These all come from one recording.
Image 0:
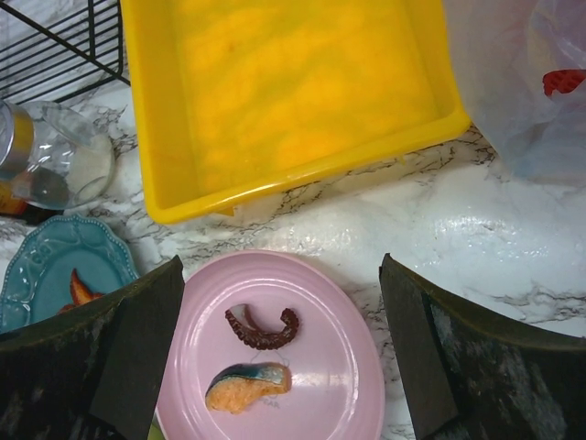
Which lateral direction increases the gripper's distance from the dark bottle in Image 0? Right.
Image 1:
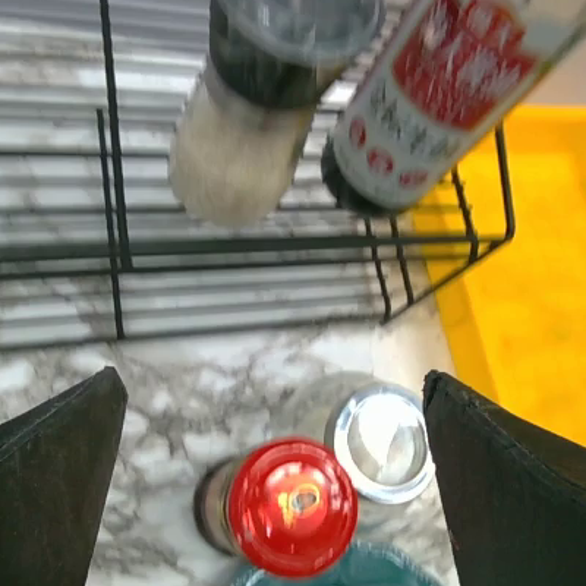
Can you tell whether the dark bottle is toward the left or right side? Right.
